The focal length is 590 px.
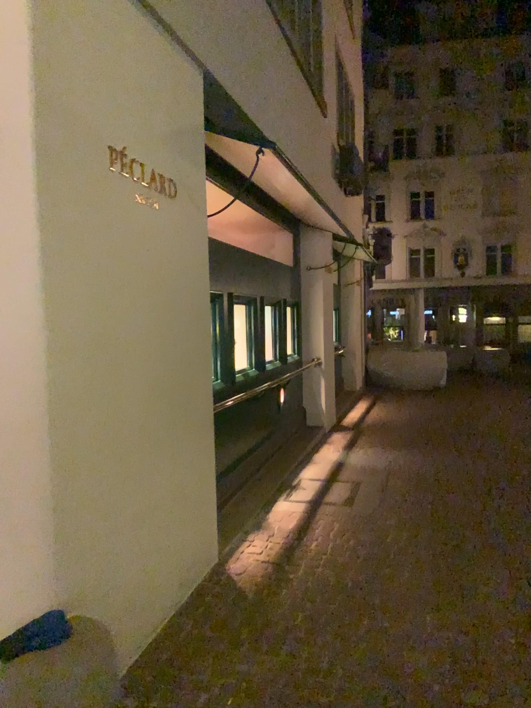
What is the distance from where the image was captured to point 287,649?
2768mm

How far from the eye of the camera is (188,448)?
10.9 ft

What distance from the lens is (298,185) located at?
4691 mm

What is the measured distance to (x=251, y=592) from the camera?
10.9 feet

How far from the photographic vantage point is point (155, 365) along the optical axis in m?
2.92

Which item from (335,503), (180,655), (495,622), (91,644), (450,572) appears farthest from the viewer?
(335,503)

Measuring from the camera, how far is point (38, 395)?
212 centimetres

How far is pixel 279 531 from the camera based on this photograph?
420 cm

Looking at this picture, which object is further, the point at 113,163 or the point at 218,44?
the point at 218,44

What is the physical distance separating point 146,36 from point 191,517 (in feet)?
8.25

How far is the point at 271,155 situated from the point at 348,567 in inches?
110

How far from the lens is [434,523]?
14.4ft

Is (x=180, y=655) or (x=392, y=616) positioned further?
(x=392, y=616)

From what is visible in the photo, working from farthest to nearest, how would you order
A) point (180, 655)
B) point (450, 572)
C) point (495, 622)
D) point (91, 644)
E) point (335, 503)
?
point (335, 503) > point (450, 572) > point (495, 622) > point (180, 655) > point (91, 644)

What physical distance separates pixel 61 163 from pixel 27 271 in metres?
0.42

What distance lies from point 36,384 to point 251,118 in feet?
9.70

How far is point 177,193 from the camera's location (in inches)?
127

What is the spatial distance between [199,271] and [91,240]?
1212mm

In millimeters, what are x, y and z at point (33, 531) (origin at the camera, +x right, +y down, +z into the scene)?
(-830, 664, 2129)

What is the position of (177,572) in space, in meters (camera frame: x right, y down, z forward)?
(-0.46, 1.19, 3.13)

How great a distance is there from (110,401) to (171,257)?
0.98 metres

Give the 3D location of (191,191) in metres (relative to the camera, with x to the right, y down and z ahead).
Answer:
(-0.43, -0.90, 3.44)

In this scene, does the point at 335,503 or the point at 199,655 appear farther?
the point at 335,503
